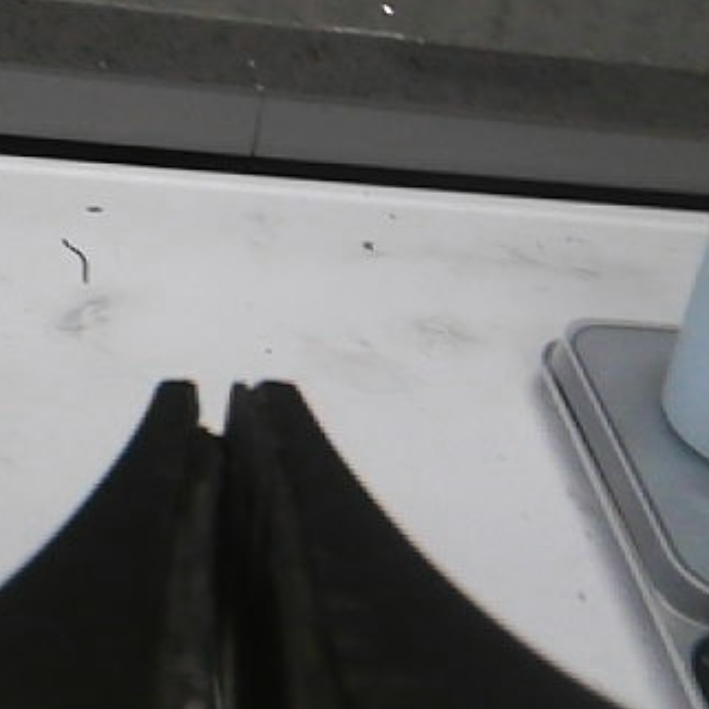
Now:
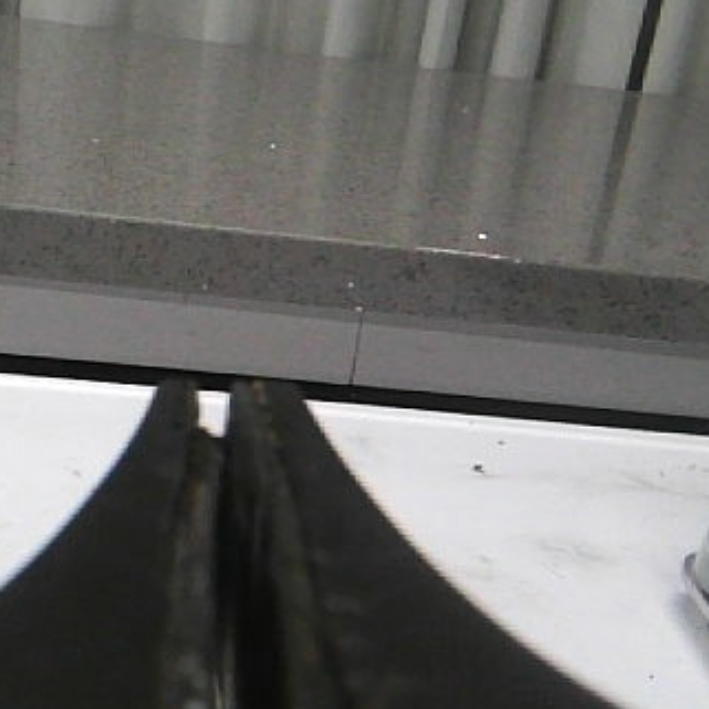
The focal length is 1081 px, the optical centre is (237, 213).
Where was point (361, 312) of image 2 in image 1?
[262, 90]
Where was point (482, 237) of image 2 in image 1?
[388, 10]
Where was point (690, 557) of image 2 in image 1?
[550, 345]
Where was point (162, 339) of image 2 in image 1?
[61, 112]
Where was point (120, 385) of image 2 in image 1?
[17, 158]
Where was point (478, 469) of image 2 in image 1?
[368, 246]
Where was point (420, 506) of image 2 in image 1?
[309, 288]
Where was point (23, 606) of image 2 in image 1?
on the gripper
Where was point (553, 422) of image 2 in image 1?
[443, 190]
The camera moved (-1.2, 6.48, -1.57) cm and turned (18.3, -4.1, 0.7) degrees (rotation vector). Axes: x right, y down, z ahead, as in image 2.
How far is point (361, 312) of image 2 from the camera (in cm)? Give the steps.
Match in image 1: (262, 90)
Lens distortion: small
Without the rotation = (262, 90) rotated by (-18.3, 4.1, -0.7) degrees = (342, 439)
Disparity in y = 439 - 312 = 127 px
Pixels from centre = 439 - 213 = 226 px
Depth = (focal length * move down - pixels from centre * move ahead) / disparity = (1081 * 6.48 - 226 * (-1.57)) / 127 = (7004.88 - (-354.82)) / 127 = 7359.7 / 127 = 58.0 cm
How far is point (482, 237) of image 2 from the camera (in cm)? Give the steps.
Match in image 1: (388, 10)
Lens distortion: small
Without the rotation = (388, 10) rotated by (-18.3, 4.1, -0.7) degrees = (466, 356)
Disparity in y = 356 - 237 = 119 px
Pixels from centre = 356 - 213 = 143 px
Depth = (focal length * move down - pixels from centre * move ahead) / disparity = (1081 * 6.48 - 143 * (-1.57)) / 119 = (7004.88 - (-224.51)) / 119 = 7229.39 / 119 = 60.8 cm
